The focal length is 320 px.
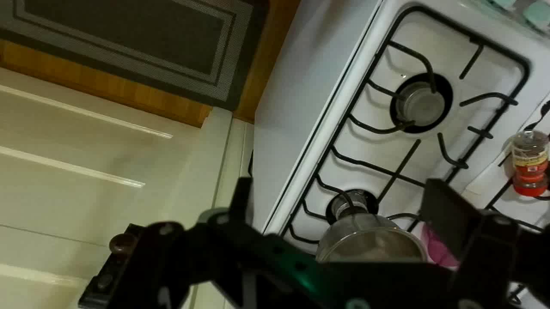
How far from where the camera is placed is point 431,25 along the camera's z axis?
436 millimetres

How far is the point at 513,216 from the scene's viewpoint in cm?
60.4

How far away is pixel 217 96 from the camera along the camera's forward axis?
1.435 metres

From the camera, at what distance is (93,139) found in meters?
1.132

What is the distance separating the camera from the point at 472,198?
0.566 m

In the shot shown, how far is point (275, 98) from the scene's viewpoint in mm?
1021

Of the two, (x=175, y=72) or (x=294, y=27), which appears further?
(x=175, y=72)

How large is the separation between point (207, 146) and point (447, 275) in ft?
3.404

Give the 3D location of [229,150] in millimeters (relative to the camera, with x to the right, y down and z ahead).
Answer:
(-170, -18, 1127)

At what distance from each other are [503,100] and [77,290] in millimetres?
836

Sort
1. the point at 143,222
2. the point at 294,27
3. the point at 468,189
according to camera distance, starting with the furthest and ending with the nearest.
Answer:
the point at 294,27
the point at 143,222
the point at 468,189

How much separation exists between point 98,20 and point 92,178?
0.719 m

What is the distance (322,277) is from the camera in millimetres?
78

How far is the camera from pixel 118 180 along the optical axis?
98.1 centimetres

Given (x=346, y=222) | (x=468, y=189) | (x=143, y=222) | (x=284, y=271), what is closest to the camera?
(x=284, y=271)

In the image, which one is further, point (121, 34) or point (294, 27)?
point (121, 34)

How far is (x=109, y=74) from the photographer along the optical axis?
54.36 inches

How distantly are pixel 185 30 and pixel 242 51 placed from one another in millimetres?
248

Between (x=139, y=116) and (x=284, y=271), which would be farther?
(x=139, y=116)

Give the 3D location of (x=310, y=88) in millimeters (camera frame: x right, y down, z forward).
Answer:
(65, -132, 613)

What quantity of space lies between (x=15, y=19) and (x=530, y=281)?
1.724 meters

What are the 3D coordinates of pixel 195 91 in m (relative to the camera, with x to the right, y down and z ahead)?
(-0.368, -0.292, 1.425)

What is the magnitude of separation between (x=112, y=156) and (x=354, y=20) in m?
0.928
